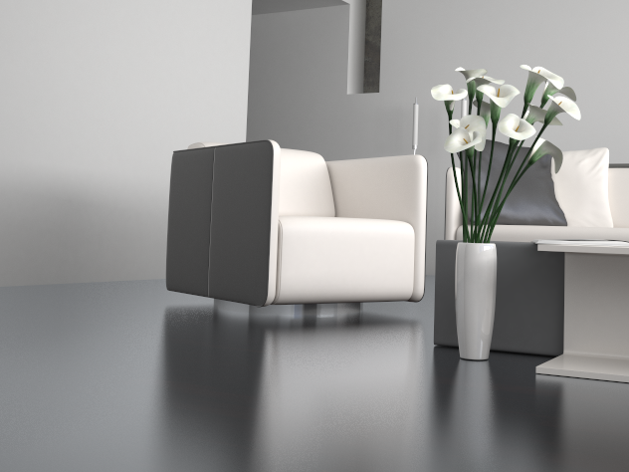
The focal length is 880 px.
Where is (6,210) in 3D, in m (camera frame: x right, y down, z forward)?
(-1.54, -0.13, 4.50)

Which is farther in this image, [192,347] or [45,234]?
[45,234]

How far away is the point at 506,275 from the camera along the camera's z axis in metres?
2.52

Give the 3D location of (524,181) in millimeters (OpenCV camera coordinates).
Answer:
(1052, -270, 4323)

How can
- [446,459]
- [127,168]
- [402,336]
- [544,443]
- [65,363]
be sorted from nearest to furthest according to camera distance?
[446,459] < [544,443] < [65,363] < [402,336] < [127,168]

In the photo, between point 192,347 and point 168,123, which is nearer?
point 192,347

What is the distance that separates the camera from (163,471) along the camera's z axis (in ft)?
4.08

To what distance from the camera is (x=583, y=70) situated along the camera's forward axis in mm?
6301

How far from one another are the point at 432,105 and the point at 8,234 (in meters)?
3.62

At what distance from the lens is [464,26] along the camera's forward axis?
6.80 m

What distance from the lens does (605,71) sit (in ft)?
20.4

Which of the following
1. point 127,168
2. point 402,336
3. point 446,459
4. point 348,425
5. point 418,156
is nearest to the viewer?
point 446,459

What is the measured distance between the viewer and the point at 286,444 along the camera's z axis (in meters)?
1.41

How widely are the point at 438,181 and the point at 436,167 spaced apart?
0.37 feet

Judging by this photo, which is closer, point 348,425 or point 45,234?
point 348,425

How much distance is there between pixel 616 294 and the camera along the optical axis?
91.9 inches

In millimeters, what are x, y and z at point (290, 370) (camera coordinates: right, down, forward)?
(-56, 316, 2117)

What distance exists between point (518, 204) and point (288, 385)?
2596mm

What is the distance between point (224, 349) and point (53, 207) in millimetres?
2600

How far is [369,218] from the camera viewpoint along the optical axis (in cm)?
385

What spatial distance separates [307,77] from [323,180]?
12.1 feet

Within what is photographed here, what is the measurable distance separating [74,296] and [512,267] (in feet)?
7.43

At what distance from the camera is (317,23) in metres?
7.53
